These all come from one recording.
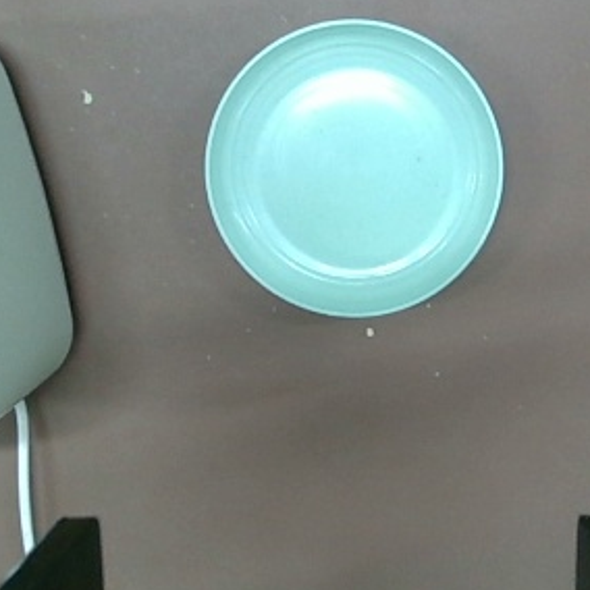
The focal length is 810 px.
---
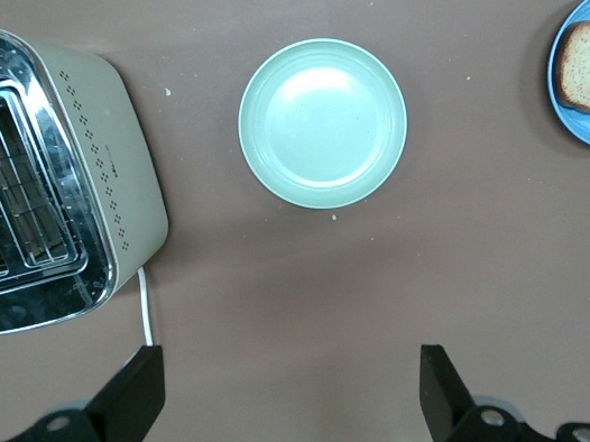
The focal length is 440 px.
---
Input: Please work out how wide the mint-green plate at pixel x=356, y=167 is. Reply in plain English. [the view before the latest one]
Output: 19.9 cm or so.
